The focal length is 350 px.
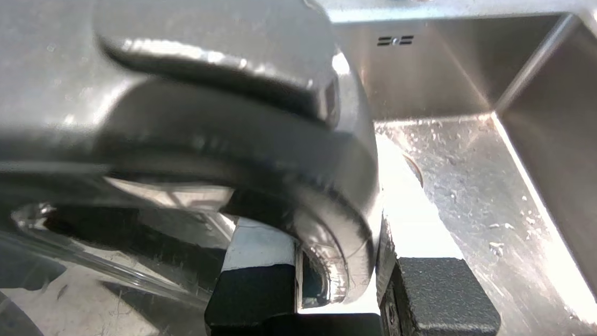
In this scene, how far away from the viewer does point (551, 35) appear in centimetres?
44.0

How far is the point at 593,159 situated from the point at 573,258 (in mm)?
129

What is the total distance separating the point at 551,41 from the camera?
441mm

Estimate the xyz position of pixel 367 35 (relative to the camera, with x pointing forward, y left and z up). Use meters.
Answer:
(0.413, -0.082, 0.158)

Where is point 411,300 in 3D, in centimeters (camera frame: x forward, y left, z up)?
(7.2, -2.3, -2.7)

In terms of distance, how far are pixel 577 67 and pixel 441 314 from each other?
19.25 inches

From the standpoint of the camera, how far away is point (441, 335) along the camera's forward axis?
0.221 feet

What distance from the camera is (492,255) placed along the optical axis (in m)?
0.439

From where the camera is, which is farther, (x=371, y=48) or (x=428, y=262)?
(x=371, y=48)

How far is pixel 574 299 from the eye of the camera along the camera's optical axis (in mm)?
419

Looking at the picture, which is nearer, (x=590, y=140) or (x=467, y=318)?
(x=467, y=318)

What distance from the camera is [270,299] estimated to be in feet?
0.250

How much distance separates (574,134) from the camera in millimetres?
426

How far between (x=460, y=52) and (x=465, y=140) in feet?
0.453

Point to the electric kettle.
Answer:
(213,91)

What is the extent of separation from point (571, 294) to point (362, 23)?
1.356ft

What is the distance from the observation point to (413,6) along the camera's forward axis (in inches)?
16.09
